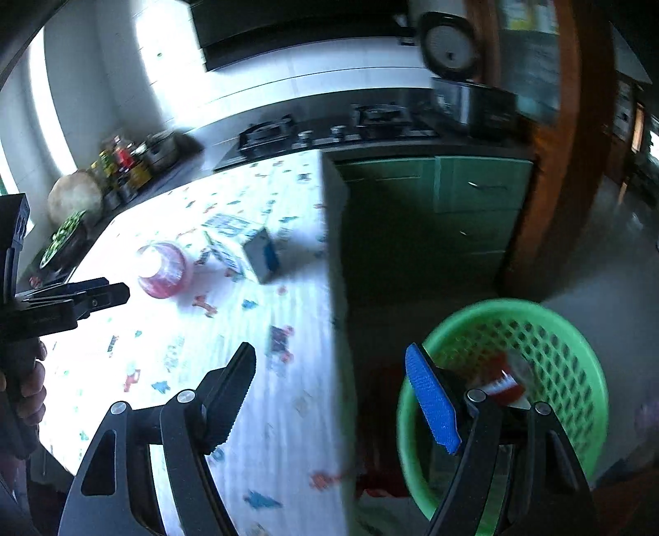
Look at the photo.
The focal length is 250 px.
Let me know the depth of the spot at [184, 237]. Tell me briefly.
It's roughly 428 millimeters from the lens.
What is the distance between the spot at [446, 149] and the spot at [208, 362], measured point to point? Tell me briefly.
Roughly 773 millimeters.
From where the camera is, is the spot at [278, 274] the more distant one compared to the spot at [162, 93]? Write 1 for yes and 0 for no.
0
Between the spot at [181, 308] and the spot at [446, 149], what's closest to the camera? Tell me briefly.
The spot at [181, 308] is closest.
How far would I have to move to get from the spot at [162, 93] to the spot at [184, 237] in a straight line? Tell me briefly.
Roughly 1064 millimeters in a straight line.
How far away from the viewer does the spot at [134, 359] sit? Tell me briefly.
254 millimeters.
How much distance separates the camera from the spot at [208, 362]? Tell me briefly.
About 242 millimeters from the camera.
